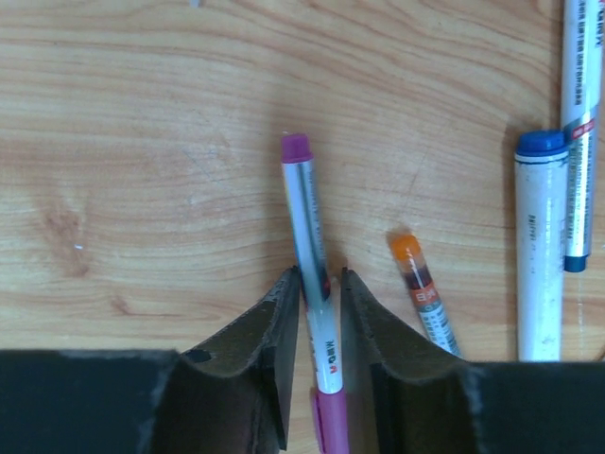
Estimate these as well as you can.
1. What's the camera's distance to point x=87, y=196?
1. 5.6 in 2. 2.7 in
1
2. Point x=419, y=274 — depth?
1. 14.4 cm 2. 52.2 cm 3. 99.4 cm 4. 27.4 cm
1
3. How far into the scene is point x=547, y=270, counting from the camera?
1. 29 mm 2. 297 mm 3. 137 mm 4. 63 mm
3
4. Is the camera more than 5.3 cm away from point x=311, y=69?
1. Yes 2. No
1
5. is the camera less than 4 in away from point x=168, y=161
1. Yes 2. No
2
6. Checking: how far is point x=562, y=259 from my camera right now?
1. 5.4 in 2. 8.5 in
1
